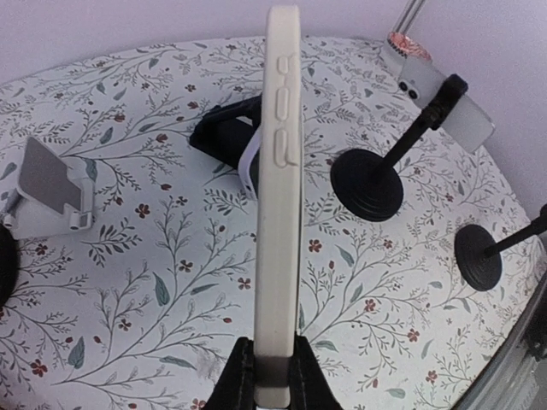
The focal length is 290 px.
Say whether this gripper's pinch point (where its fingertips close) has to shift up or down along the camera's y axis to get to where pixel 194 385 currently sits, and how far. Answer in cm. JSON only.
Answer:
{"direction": "down", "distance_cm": 12.0}

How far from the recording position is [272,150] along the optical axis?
8.1 centimetres

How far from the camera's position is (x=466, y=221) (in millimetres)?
417

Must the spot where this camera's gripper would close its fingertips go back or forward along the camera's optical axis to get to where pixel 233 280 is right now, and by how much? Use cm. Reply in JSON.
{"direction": "forward", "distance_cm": 19.4}

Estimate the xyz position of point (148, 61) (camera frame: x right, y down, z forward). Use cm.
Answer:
(-20.6, -23.4, 42.1)

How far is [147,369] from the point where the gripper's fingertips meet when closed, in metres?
0.203

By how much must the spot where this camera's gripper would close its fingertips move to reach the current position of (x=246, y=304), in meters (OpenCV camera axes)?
(-0.025, 0.052, 0.185)

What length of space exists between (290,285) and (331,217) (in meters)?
0.285

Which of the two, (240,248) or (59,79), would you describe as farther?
(59,79)

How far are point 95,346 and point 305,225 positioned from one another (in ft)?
0.868

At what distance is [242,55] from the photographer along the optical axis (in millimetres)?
478

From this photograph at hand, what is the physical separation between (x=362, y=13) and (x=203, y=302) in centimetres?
70.8

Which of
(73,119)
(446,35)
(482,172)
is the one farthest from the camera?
(446,35)

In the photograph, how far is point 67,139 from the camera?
317 mm

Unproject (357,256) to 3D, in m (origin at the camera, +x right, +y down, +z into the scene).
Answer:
(0.104, 0.067, 0.336)

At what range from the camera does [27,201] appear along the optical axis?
254 millimetres

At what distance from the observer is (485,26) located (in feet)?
1.568

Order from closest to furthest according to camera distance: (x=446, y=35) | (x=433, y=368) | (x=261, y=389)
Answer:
(x=261, y=389)
(x=433, y=368)
(x=446, y=35)

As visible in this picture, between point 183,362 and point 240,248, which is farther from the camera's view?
point 240,248

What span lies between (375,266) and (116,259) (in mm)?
295

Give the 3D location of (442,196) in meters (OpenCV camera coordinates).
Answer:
(0.284, -0.007, 0.427)

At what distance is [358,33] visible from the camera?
25.49 inches

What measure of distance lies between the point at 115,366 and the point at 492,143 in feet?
2.727

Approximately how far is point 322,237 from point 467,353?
27.1 cm

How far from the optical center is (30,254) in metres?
0.239

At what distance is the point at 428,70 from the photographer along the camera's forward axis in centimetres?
30.2

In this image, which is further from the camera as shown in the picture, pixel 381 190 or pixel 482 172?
pixel 482 172
